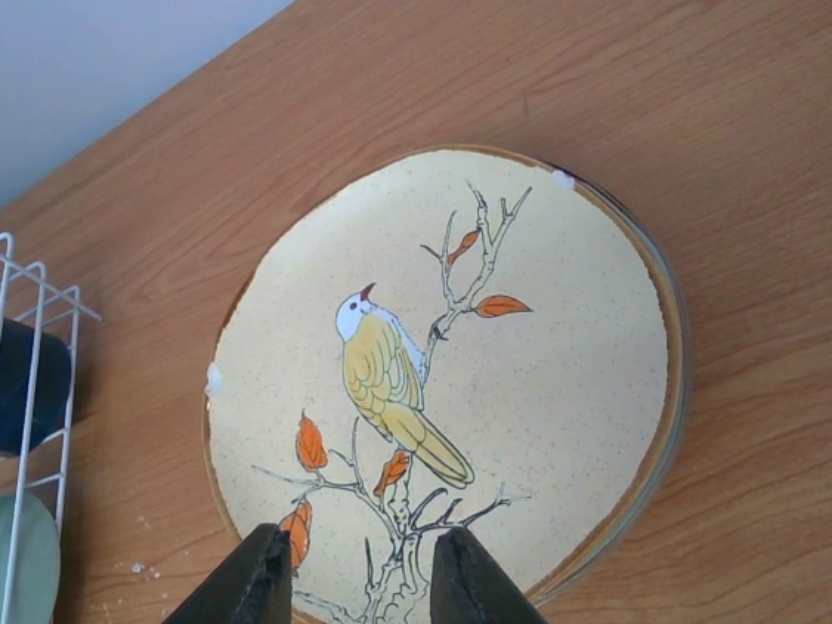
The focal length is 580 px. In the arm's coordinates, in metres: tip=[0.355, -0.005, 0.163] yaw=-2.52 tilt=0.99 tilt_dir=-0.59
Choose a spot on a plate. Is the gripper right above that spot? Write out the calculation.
Plate: pixel (452, 351)
Spot straight below the gripper: (532, 575)
Gap right in the image ≈ -0.022 m
Gap up in the image ≈ 0.082 m
Image right, in the arm's axes = (cos(yaw), sin(yaw)) = (cos(-2.52), sin(-2.52)) = (-0.813, -0.582)
Image up, in the arm's axes = (-sin(yaw), cos(yaw)) = (0.582, -0.813)
Move = gap right × image right + gap up × image up = -0.022 × (-0.813, -0.582) + 0.082 × (0.582, -0.813) = (0.066, -0.054) m
Goal = tip + move = (0.355, -0.005) + (0.066, -0.054) = (0.421, -0.059) m
Length of the move = √(0.066² + (-0.054)²) = 0.085 m
Lined up (within 0.02 m)? 0.085 ≥ 0.02, so no
